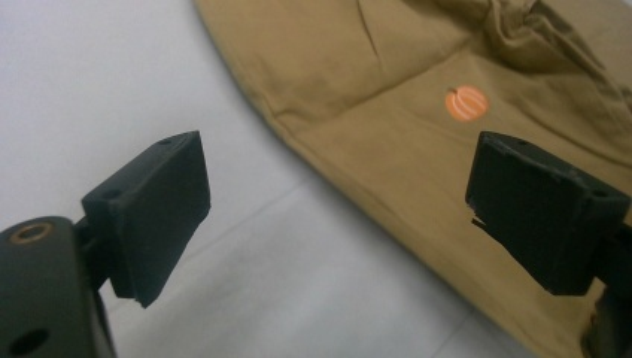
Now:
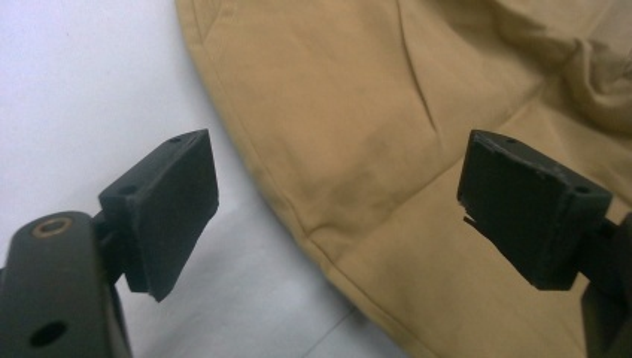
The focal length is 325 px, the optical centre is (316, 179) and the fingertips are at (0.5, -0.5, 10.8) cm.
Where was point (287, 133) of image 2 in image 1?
[264, 53]
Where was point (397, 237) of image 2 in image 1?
[346, 130]
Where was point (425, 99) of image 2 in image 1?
[371, 37]
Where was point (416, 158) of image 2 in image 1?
[362, 74]
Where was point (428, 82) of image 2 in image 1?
[374, 27]
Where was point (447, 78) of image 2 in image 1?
[391, 27]
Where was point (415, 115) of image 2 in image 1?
[362, 47]
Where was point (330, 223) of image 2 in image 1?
[292, 109]
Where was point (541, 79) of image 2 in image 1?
[470, 35]
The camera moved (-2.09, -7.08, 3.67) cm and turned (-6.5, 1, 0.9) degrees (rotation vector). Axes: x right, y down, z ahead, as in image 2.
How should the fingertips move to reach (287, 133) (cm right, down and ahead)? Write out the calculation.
Match in image 1: (264, 53)
Lens distortion: small
Corrected for the turn = (264, 53) rotated by (6.5, -1, -0.9) degrees = (253, 9)
Parallax in y = 9 − 133 = -124 px
Pixels from centre = 9 − 179 = -170 px
Depth = (focal length × move down − pixels from centre × move ahead) ÷ parallax = (325 × (-7.08) − (-170) × 3.67) ÷ (-124) = (-2301 − (-623.9)) ÷ (-124) = -1677.1 ÷ (-124) = 13.5 cm
Right of the camera = (x − centre x) × depth ÷ focal length = (287 − 316) × 13.5 ÷ 325 = -1.2 cm
Down from the camera = (y − centre y) × depth ÷ focal length = (133 − 179) × 13.5 ÷ 325 = -1.9 cm
Offset = (right, down, depth) − fingertips = (-1.2, -1.9, 13.5) − (0.5, -0.5, 10.8) = (-1.7, -1.4, 2.7) cm
Between the fingers? no
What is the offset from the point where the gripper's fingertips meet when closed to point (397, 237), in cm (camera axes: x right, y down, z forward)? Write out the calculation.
Match in image 1: (346, 130)
Lens distortion: small
Corrected for the turn = (346, 130) rotated by (6.5, -1, -0.9) degrees = (340, 91)
Parallax in y = 91 − 237 = -146 px
Pixels from centre = 91 − 179 = -88 px
Depth = (focal length × move down − pixels from centre × move ahead) ÷ parallax = (325 × (-7.08) − (-88) × 3.67) ÷ (-146) = (-2301 − (-322.96)) ÷ (-146) = -1978.04 ÷ (-146) = 13.5 cm
Right of the camera = (x − centre x) × depth ÷ focal length = (397 − 316) × 13.5 ÷ 325 = 3.4 cm
Down from the camera = (y − centre y) × depth ÷ focal length = (237 − 179) × 13.5 ÷ 325 = 2.4 cm
Offset = (right, down, depth) − fingertips = (3.4, 2.4, 13.5) − (0.5, -0.5, 10.8) = (2.9, 2.9, 2.7) cm
Between the fingers? no
